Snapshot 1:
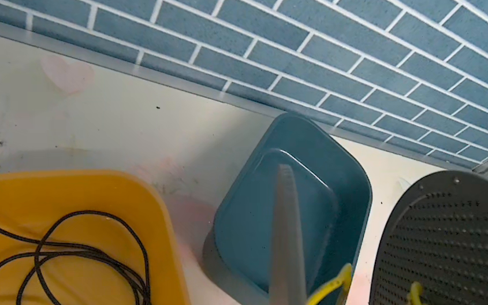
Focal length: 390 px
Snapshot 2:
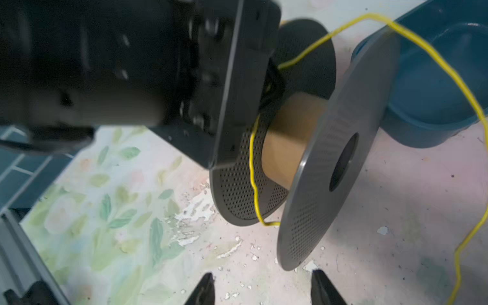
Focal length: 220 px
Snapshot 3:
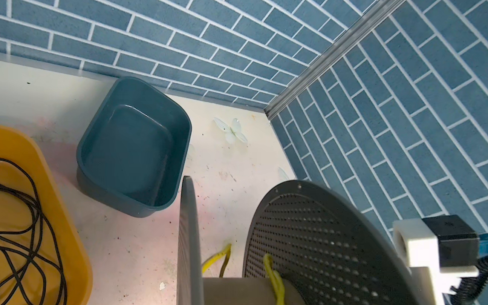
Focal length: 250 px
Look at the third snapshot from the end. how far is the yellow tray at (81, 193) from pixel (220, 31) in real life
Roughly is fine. Approx. 26 centimeters.
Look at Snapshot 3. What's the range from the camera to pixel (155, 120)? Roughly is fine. Approx. 53 centimeters.
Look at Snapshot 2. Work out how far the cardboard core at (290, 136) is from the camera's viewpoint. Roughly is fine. Approx. 17 centimeters.
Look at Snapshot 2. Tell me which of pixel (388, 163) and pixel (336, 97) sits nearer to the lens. Pixel (336, 97).
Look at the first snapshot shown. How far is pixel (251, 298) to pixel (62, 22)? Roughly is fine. Approx. 37 centimeters.
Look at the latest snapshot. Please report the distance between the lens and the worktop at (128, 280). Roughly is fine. Approx. 34 centimeters.
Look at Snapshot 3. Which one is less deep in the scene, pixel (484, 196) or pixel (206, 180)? Pixel (206, 180).
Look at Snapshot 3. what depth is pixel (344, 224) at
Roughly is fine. Approx. 11 centimeters.
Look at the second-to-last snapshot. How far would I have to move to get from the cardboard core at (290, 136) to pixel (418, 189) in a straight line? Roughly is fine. Approx. 20 centimeters.
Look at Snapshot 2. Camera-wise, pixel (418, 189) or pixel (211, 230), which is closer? Pixel (418, 189).
